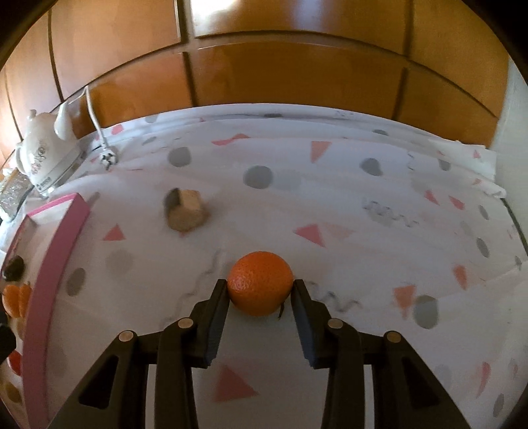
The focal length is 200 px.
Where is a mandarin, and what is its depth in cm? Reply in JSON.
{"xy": [261, 282], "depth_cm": 9.9}
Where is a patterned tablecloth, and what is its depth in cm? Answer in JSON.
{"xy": [363, 231], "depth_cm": 16.2}
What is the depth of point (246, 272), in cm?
10.4
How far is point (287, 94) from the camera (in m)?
0.293
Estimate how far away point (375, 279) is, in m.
0.133
